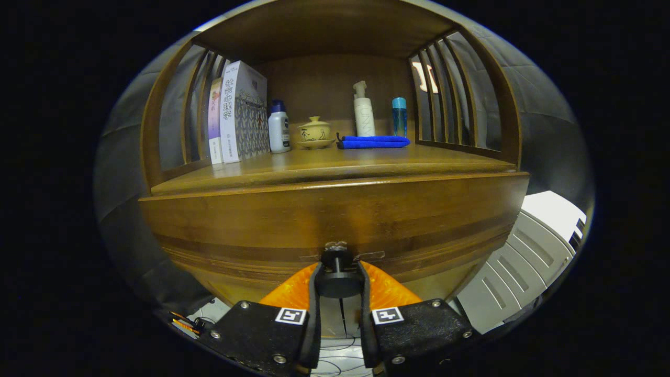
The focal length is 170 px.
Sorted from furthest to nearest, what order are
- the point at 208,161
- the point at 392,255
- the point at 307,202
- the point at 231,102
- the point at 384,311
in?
the point at 208,161 > the point at 231,102 > the point at 392,255 > the point at 307,202 > the point at 384,311

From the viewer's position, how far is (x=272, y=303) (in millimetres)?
79

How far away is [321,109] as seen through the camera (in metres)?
0.418

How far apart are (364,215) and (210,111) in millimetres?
388

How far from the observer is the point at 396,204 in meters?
0.141

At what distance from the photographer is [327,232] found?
0.147 metres

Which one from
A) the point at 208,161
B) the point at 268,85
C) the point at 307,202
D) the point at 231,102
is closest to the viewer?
the point at 307,202

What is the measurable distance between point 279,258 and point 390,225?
0.379ft

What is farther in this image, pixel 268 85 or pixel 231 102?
pixel 268 85

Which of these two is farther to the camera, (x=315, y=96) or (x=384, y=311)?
(x=315, y=96)

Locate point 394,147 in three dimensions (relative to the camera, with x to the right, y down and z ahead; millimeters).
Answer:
(106, -106, 310)

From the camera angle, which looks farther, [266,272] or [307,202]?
[266,272]

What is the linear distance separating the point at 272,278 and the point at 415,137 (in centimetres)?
52.5

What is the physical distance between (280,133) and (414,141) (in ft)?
1.244

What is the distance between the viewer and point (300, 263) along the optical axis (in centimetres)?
15.7

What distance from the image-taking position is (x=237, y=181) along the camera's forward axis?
136mm

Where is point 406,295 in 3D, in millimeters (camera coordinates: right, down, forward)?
(42, 72, 84)

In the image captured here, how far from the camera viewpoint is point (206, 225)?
140 mm

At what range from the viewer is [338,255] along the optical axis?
0.145m

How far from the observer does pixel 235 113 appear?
9.03 inches

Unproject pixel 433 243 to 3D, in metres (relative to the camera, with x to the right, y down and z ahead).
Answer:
(0.101, 0.059, 0.158)

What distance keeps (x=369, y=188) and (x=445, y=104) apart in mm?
349

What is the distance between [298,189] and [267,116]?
399 mm
